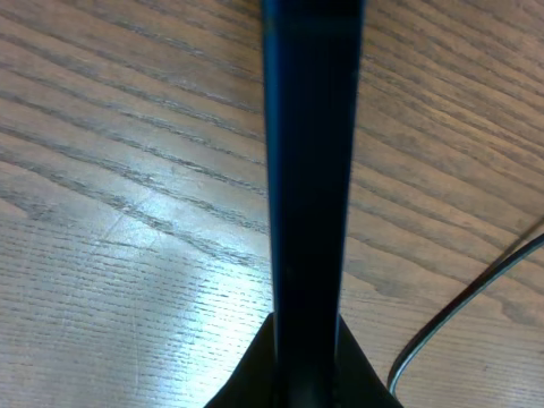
Q: Which object has the greater depth, the spot at pixel (177, 337) or the spot at pixel (391, 104)?
A: The spot at pixel (177, 337)
Q: Which object has the greater depth, the spot at pixel (27, 337) or the spot at pixel (367, 64)?
A: The spot at pixel (27, 337)
Q: Which object has the greater depth, the spot at pixel (391, 74) or the spot at pixel (397, 343)?
A: The spot at pixel (397, 343)
Q: How much distance separates the camera from the spot at pixel (154, 314) (cm)?
A: 18.3 centimetres
Q: In the actual world, the spot at pixel (367, 64) is how far from the spot at pixel (391, 74) (cm)?
A: 1.1 centimetres
Q: Taking depth into account, what's the distance between the spot at pixel (397, 343) and the spot at pixel (177, 337) (cm)?
A: 11.9 centimetres
